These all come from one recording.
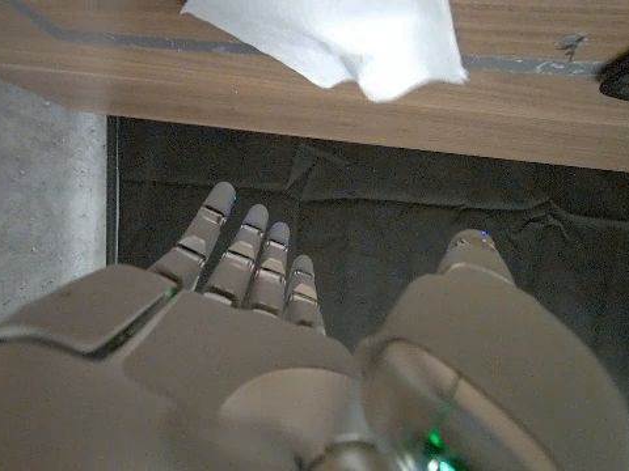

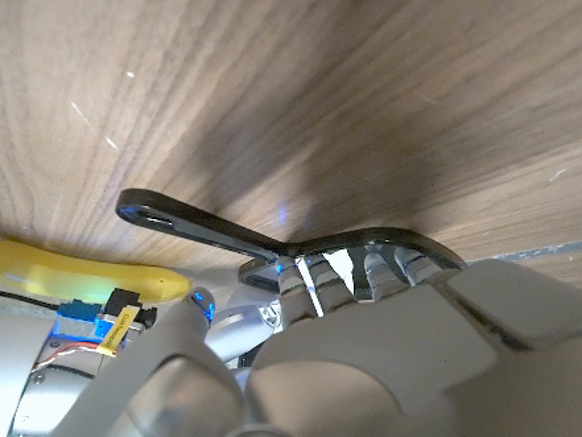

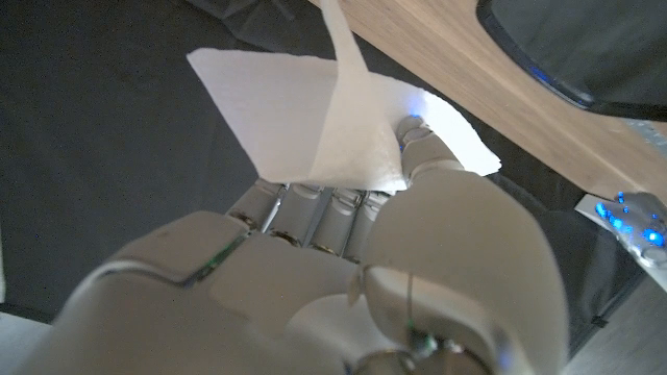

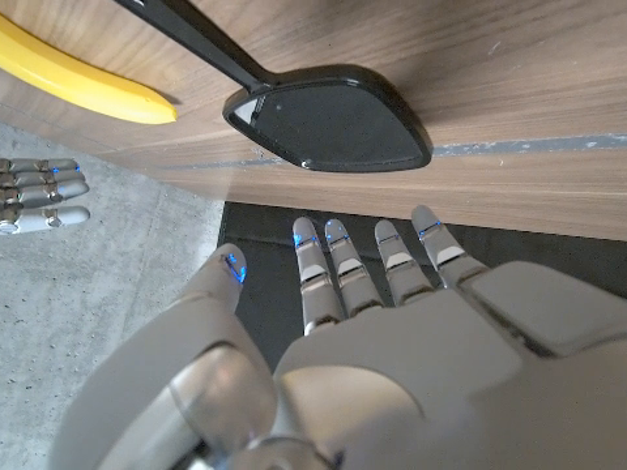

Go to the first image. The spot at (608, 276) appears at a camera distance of 50.1 cm.
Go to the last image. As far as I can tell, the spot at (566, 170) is 23.9 cm from the camera.
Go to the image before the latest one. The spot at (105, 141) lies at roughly 44.2 cm from the camera.
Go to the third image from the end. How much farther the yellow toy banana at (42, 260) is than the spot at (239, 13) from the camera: 13.7 cm.
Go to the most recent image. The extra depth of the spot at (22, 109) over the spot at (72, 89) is 24.6 cm.
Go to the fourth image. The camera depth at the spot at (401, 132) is 23.5 cm.
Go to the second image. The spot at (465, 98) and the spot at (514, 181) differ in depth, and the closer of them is the spot at (465, 98).
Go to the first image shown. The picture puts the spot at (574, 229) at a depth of 50.2 cm.
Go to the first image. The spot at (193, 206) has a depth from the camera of 54.5 cm.
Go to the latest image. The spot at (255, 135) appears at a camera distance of 32.1 cm.
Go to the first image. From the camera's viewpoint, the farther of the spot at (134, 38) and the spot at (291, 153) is the spot at (291, 153).
